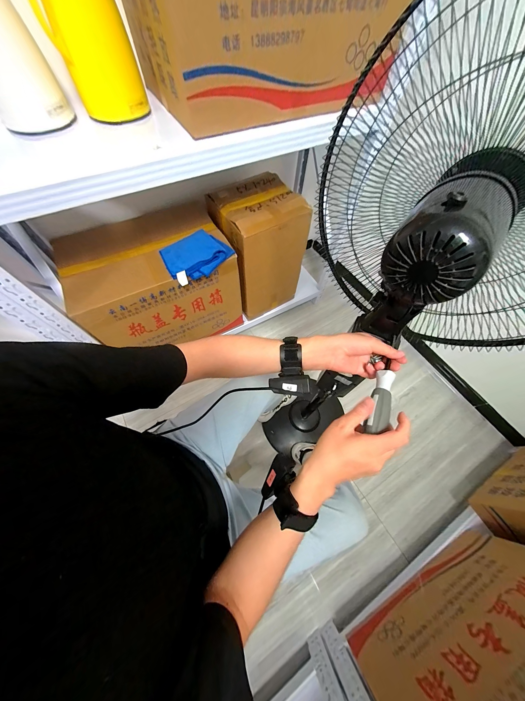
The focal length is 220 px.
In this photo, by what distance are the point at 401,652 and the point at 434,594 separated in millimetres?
193

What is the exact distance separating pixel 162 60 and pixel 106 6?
0.266 m

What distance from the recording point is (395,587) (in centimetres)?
79.4

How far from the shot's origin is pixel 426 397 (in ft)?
4.148

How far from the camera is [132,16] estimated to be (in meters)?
0.531

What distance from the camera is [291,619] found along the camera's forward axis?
0.831m

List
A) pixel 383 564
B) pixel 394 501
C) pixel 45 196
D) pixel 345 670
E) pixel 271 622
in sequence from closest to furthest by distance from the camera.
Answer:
pixel 45 196
pixel 345 670
pixel 271 622
pixel 383 564
pixel 394 501

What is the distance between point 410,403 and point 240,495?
42.85 inches

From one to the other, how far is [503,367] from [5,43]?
208.1cm

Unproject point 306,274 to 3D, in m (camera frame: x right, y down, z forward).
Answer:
(0.274, -0.475, 1.410)

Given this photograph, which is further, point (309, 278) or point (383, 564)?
point (309, 278)

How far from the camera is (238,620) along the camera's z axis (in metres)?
0.276

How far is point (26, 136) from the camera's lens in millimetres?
554

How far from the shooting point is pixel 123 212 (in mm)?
905

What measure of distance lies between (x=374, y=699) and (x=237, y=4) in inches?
58.93

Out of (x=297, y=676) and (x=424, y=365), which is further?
(x=424, y=365)

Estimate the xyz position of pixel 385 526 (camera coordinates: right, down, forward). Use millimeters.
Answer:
(530, 755, 965)

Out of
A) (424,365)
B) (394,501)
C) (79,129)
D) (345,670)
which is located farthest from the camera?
(424,365)

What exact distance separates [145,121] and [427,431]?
166.4 cm

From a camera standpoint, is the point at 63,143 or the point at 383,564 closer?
the point at 63,143

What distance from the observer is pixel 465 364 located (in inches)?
50.72

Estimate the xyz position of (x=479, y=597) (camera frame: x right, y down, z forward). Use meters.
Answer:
(0.597, 0.676, 0.616)

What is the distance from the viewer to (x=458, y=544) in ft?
2.671
